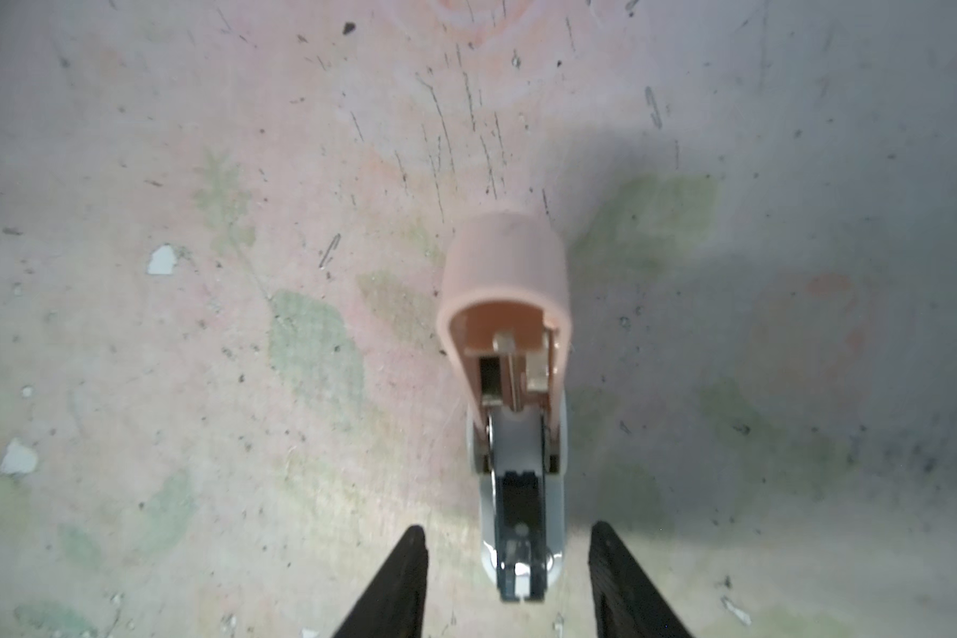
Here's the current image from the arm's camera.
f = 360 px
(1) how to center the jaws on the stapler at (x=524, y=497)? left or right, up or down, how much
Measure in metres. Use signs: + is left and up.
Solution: (-0.007, +0.002)
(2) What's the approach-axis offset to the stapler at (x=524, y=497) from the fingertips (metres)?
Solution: 0.012
